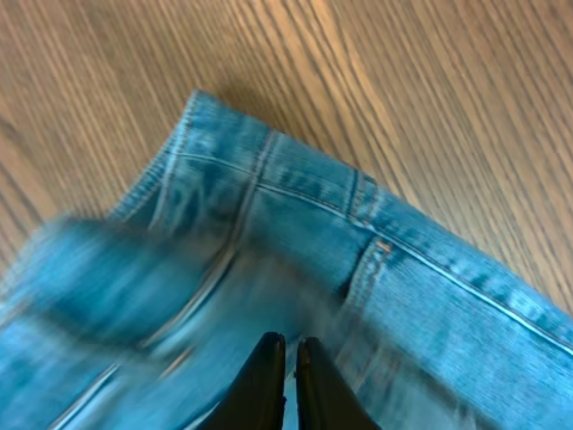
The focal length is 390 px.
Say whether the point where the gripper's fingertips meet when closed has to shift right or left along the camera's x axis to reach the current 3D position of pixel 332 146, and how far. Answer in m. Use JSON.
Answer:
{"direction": "right", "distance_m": 0.022}

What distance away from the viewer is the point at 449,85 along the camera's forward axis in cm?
19.0

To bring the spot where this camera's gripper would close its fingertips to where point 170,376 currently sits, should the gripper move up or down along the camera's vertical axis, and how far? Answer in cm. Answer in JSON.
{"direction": "down", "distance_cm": 4.6}

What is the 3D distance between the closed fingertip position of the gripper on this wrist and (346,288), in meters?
0.10

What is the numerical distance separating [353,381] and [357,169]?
105mm

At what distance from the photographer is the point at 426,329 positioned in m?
0.19

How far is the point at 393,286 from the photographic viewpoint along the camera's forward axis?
189 millimetres

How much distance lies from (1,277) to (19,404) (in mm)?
63

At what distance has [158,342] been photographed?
0.19m

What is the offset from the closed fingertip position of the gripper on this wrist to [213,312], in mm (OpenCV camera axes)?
(-37, 14, 95)

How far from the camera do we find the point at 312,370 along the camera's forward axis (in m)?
0.07

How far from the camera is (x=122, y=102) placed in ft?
0.62

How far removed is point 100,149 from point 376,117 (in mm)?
135

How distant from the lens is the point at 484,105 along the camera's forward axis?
0.19 meters

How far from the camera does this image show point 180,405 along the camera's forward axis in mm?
192

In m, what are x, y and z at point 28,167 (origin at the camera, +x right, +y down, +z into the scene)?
(-0.125, -0.023, 0.188)

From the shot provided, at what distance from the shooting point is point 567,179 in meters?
0.19

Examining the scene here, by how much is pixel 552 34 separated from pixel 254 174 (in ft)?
0.54

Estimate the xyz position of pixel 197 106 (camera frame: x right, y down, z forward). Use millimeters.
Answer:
(-43, -52, 187)

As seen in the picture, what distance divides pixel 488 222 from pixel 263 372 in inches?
6.38

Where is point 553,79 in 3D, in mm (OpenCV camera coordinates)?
(134, -68, 191)

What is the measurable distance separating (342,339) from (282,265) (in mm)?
47
